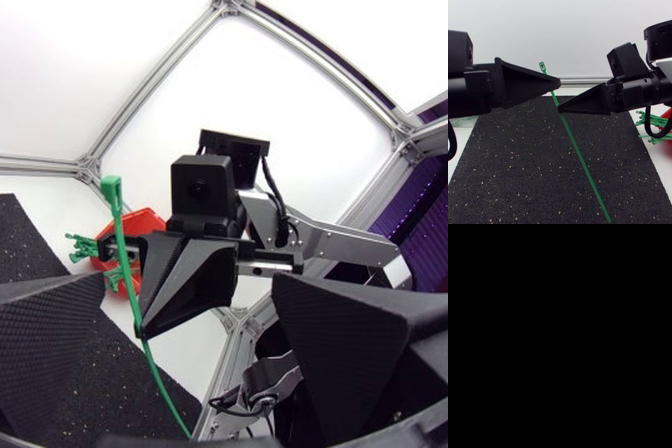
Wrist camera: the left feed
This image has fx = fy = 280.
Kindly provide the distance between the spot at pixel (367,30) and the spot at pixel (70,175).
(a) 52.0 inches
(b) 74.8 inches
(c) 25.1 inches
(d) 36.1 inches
(d) 36.1 inches
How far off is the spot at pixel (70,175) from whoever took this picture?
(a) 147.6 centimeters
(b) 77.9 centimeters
(b) 77.9 centimeters
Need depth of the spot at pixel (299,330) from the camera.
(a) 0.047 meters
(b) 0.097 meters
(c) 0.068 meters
(b) 0.097 meters
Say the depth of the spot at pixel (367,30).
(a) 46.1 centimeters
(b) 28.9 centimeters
(a) 46.1 centimeters
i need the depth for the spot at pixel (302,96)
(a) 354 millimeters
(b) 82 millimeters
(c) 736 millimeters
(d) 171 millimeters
(c) 736 millimeters
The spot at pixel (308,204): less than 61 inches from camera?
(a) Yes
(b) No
(a) Yes
